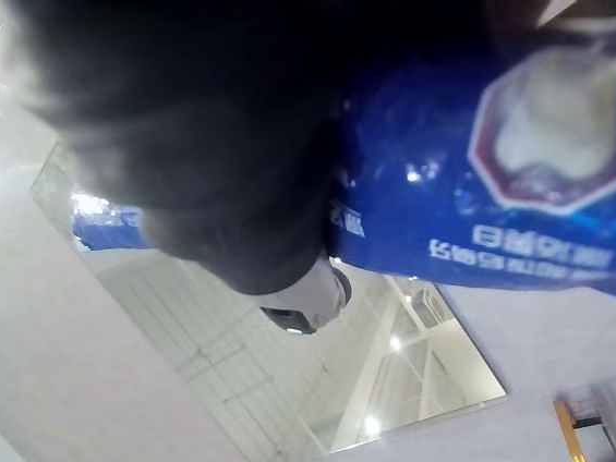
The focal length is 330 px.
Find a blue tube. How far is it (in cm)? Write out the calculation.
Pixel: (526, 217)
Edges: (503, 50), (503, 288)
Size in pixels = 288 - 50 = 238 px
Real size ≈ 4.2 cm
Distance = focal length × real size / size in pixels = 330 × 4.2 / 238 = 5.8 cm
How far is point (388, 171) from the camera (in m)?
0.066
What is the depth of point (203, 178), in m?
0.052
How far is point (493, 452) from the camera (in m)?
0.537
